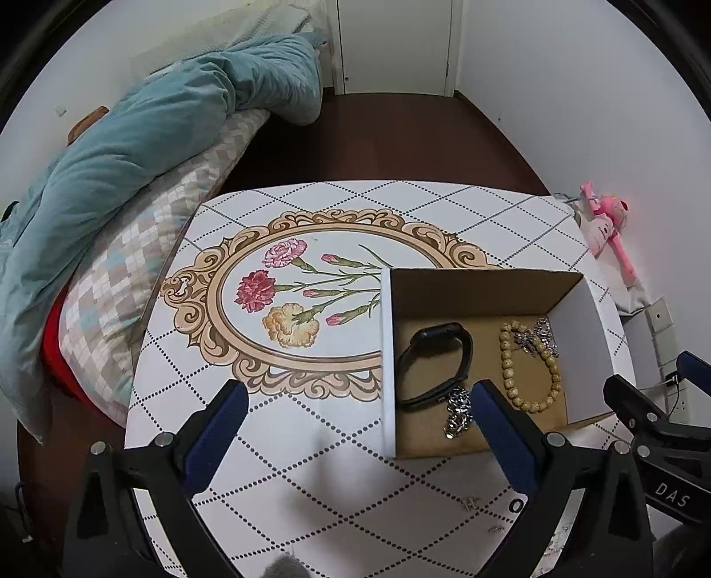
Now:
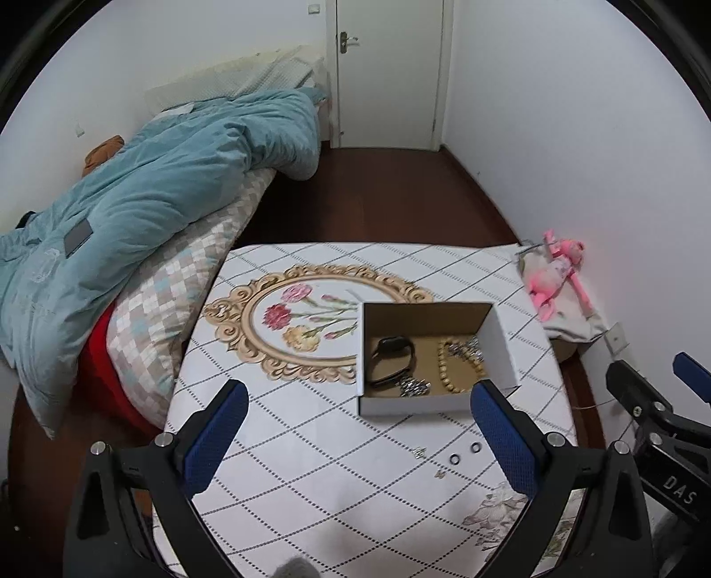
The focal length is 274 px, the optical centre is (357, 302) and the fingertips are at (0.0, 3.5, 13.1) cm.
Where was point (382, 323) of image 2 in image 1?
[419, 299]
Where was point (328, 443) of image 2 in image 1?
[336, 495]
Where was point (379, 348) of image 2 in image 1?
[415, 342]
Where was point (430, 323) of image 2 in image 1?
[490, 300]
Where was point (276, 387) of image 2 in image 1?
[254, 405]
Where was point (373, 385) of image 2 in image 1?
[407, 406]
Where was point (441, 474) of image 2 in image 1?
[497, 528]
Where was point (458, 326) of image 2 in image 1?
[528, 303]
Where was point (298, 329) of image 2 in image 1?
[286, 309]
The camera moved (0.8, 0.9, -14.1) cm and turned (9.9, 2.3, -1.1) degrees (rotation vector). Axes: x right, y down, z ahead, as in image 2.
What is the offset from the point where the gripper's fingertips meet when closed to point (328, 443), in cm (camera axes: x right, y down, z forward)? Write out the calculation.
Match in image 1: (336, 495)
Lens distortion: too large to triangulate
Estimated depth ≈ 27.9 cm
Right of the camera ≈ -3.3 cm
Down from the camera ≈ 15.9 cm
Offset = (right, down, depth) - fingertips = (-3.3, 15.9, 27.9) - (0.0, 3.5, 13.1) = (-3.3, 12.4, 14.8) cm
Between the fingers? no
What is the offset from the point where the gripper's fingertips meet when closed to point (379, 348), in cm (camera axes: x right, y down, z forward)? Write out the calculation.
Match in image 1: (415, 342)
Lens distortion: small
With the camera's turn undone = (415, 342) rotated by (-9.9, -2.3, 1.1) degrees = (404, 393)
Parallax in y = 393 - 348 = 45 px
Pixels from centre = 393 - 302 = 91 px
Depth = (focal length · move down - pixels from centre · move ahead) / parallax = (274 · 0.9 - 91 · (-14.1)) / 45 = (246.6 - (-1283.1)) / 45 = 1529.7 / 45 = 34.0 cm
Right of the camera = (x - centre x) · depth / focal length = (379 - 357) · 34.0 / 274 = 2.7 cm
Down from the camera = (y - centre y) · depth / focal length = (348 - 302) · 34.0 / 274 = 5.7 cm
Offset = (right, down, depth) - fingertips = (2.7, 5.7, 34.0) - (0.0, 3.5, 13.1) = (2.7, 2.2, 20.9) cm
Between the fingers? no
